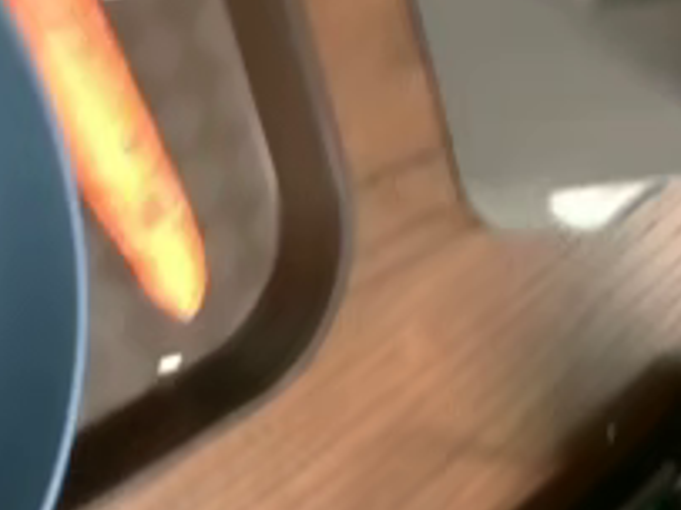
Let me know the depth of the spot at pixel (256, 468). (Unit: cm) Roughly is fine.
30

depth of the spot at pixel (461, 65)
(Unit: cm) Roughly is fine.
32

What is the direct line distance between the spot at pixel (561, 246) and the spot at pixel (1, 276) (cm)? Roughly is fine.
22

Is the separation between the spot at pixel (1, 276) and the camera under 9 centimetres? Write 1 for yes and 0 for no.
0

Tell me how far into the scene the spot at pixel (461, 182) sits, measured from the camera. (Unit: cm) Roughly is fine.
34

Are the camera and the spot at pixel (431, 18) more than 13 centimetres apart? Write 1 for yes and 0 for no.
1

